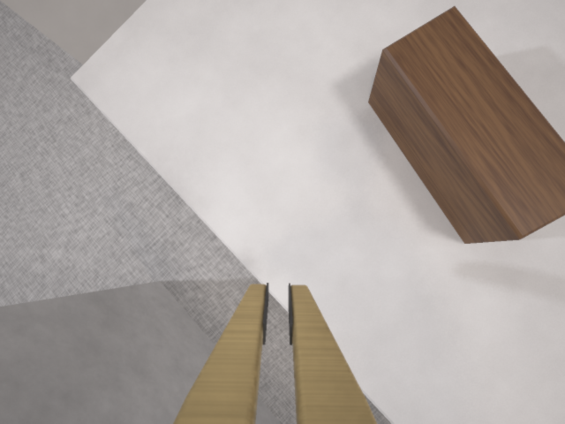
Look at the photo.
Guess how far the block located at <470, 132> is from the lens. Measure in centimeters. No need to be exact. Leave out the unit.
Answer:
16
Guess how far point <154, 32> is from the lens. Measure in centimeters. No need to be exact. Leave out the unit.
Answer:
28
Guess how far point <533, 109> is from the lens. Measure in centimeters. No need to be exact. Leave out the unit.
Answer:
16
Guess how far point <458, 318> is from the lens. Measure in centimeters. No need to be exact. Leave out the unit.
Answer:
21
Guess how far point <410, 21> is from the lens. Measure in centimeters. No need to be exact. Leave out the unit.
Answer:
24
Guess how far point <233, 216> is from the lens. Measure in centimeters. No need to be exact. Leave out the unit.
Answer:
24
